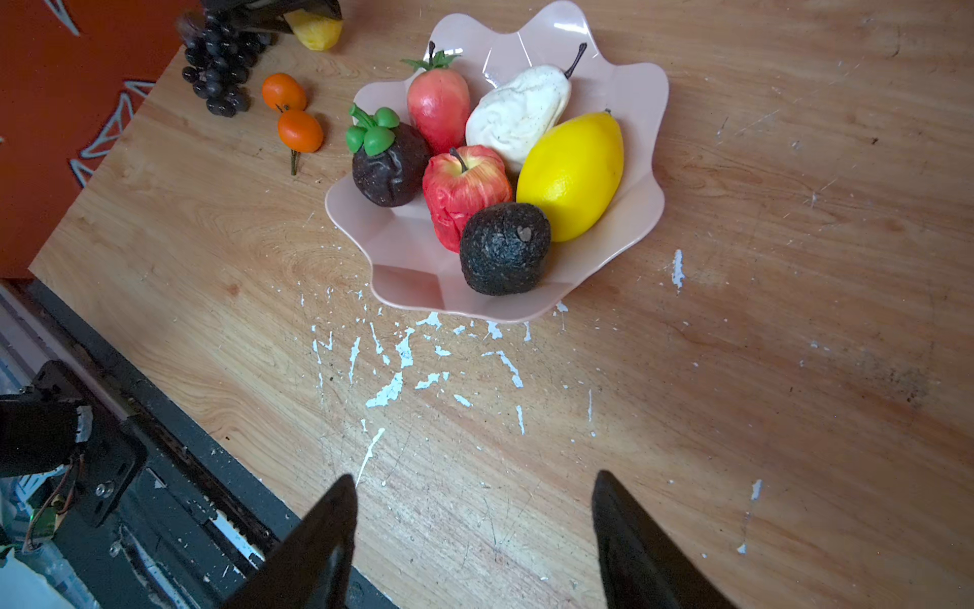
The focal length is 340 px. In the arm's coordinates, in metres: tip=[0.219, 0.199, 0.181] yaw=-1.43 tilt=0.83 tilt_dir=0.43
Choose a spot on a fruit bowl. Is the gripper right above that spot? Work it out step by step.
Fruit bowl: pixel (401, 269)
Going straight down, the gripper lands at: (541, 442)
Offset right in the image: about -0.093 m
Offset up in the image: about 0.119 m
Image right, in the arm's axes = (cos(yaw), sin(yaw)) = (cos(-1.43), sin(-1.43)) = (0.140, -0.990)
Image up, in the arm's axes = (-sin(yaw), cos(yaw)) = (0.990, 0.140)
Move = offset right * image right + offset up * image up = -0.093 * (0.140, -0.990) + 0.119 * (0.990, 0.140) = (0.105, 0.109) m
Goal = tip + move = (0.219, 0.199) + (0.105, 0.109) = (0.324, 0.308) m
Distance to move = sqrt(0.105^2 + 0.109^2) = 0.151 m
Lined up (within 0.02 m)? 0.151 >= 0.02, so no
